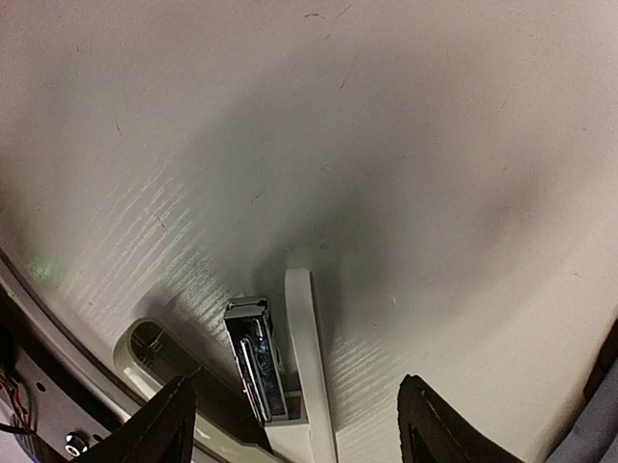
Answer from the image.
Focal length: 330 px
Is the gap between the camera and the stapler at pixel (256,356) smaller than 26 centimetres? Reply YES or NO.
YES
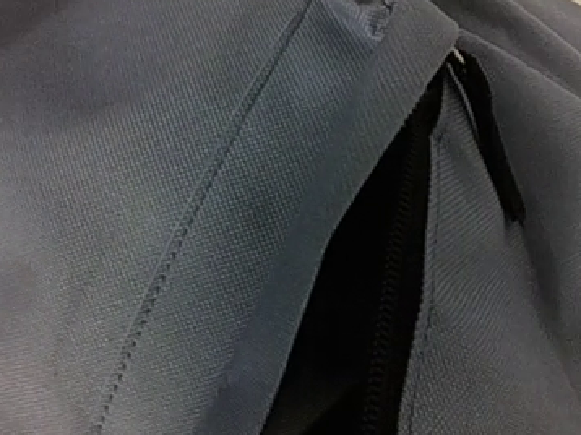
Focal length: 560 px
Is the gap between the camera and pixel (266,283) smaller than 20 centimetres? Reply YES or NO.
YES
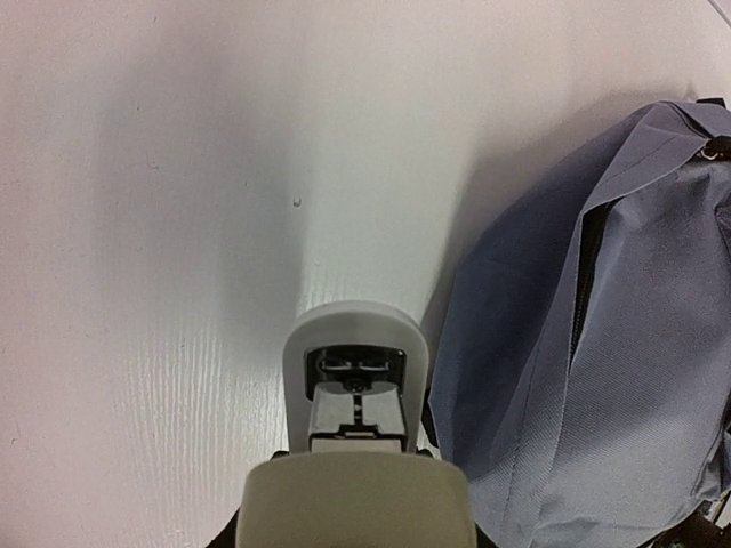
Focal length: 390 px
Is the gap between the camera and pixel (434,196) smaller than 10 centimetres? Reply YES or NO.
NO
